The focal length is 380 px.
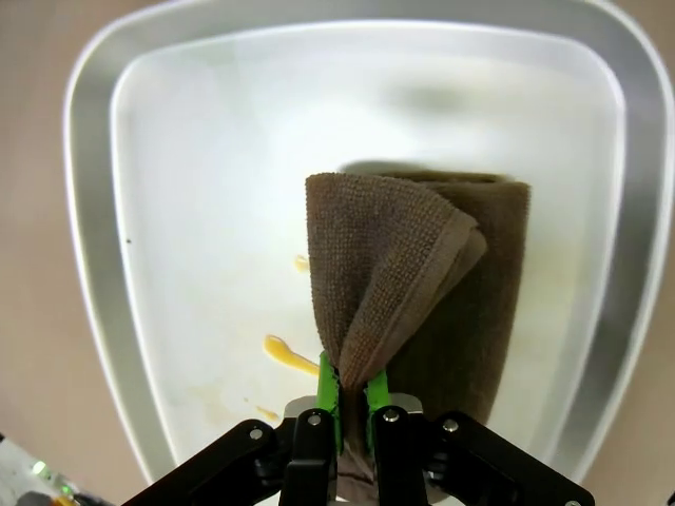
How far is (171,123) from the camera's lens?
0.617 feet

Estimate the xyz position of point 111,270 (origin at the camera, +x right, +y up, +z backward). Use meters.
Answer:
(-0.151, -0.004, -0.237)

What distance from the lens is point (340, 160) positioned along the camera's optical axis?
164 millimetres

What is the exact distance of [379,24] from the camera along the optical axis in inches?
5.33

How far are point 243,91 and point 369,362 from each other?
133 mm

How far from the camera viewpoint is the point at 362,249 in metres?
0.12

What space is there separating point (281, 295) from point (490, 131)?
0.13 metres

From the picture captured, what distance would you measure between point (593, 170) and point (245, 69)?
0.523ft

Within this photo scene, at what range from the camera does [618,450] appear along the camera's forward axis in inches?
6.24

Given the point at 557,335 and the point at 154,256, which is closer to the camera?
the point at 557,335

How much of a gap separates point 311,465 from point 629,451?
207 millimetres

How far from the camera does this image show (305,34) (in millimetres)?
146

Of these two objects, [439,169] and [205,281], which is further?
[205,281]

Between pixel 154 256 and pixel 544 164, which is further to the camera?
pixel 154 256

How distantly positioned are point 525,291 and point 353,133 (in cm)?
10.2

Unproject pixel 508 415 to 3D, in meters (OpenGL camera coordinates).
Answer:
(0.094, -0.079, -0.176)

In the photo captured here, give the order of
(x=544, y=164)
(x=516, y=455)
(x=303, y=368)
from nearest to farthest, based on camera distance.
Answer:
(x=516, y=455) < (x=544, y=164) < (x=303, y=368)

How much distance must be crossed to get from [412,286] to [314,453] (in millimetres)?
55

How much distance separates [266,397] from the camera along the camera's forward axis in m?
0.23

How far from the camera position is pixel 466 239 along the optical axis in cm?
11.4

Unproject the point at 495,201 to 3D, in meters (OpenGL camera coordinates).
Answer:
(0.063, 0.024, -0.136)

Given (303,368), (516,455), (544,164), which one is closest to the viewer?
(516,455)

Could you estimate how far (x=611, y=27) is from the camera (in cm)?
10.0
